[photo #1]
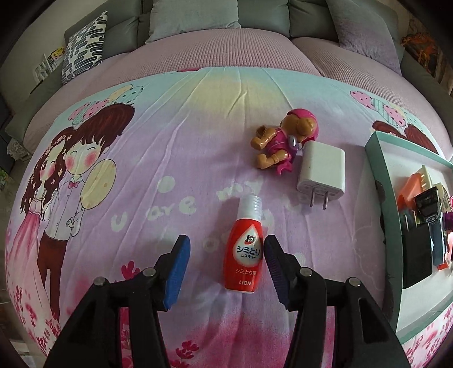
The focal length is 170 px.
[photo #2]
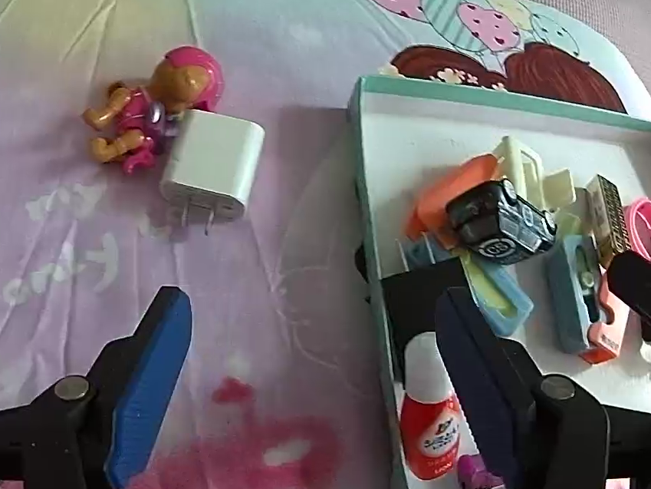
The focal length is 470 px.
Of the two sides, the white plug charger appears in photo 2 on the left.
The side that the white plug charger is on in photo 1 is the right.
